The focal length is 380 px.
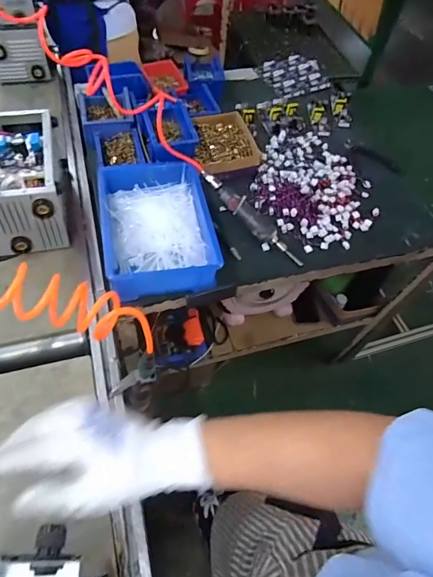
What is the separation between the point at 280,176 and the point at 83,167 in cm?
49.5

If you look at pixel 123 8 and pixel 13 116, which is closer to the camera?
pixel 13 116

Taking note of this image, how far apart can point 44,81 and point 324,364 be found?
4.467 ft

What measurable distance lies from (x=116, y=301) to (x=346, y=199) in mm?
640

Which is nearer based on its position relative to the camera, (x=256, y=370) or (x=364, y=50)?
(x=256, y=370)

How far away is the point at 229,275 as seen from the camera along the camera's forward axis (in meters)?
0.775

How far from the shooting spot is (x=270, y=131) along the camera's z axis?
40.71 inches

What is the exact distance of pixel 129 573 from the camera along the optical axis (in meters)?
0.512

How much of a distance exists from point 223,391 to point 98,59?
111.4cm

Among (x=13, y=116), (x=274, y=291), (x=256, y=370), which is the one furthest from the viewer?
(x=256, y=370)

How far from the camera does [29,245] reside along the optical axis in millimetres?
740

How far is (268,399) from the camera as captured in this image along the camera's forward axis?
1.431 metres

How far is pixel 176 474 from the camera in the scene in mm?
321

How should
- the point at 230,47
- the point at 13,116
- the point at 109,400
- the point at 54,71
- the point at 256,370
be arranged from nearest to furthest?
1. the point at 109,400
2. the point at 13,116
3. the point at 54,71
4. the point at 256,370
5. the point at 230,47

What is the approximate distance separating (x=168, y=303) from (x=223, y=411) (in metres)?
0.808

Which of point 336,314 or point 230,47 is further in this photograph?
point 230,47

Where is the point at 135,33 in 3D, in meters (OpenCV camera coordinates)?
(-0.262, -0.826, 1.197)

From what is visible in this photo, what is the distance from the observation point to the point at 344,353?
58.68 inches

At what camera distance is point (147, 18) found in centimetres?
220.5

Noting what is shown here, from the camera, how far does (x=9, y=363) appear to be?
2.155 feet

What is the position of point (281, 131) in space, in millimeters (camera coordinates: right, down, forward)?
(172, -419, 1014)

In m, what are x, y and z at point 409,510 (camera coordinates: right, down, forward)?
(0.124, 0.143, 0.258)

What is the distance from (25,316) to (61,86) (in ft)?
3.238
